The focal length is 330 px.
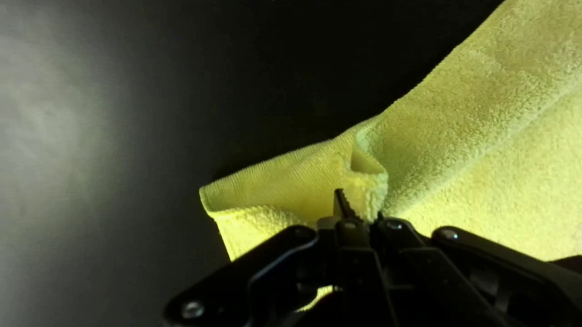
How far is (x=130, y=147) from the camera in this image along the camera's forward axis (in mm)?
226

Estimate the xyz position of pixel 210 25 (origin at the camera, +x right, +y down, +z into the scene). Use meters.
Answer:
(-0.049, -0.084, 0.200)

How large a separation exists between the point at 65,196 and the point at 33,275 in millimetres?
83

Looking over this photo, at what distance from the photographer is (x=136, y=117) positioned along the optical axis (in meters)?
0.219

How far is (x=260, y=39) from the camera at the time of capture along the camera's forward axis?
0.669 feet

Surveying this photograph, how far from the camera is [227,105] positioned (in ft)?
0.728

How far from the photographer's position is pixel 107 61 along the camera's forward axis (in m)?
0.203

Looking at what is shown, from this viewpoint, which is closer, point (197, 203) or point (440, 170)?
point (440, 170)

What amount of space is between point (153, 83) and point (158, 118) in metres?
0.023

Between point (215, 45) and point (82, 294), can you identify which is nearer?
point (215, 45)

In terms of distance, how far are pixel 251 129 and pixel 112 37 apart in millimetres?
99

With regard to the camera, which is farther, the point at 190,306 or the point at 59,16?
the point at 59,16

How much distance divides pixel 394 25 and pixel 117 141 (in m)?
0.196

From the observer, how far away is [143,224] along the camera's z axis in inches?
10.00

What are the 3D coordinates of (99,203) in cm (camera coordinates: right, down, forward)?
(-14.0, 2.8, 24.2)

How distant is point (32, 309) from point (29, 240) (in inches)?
2.89

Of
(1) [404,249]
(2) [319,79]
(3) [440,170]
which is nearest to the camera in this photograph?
(1) [404,249]

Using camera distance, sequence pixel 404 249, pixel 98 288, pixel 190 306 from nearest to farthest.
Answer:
1. pixel 190 306
2. pixel 404 249
3. pixel 98 288

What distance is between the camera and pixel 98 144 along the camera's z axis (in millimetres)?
223

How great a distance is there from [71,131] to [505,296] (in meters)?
0.248

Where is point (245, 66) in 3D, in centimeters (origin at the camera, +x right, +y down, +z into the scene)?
(-3.0, -6.3, 21.1)

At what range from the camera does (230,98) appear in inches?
8.69

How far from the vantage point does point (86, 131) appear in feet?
0.717
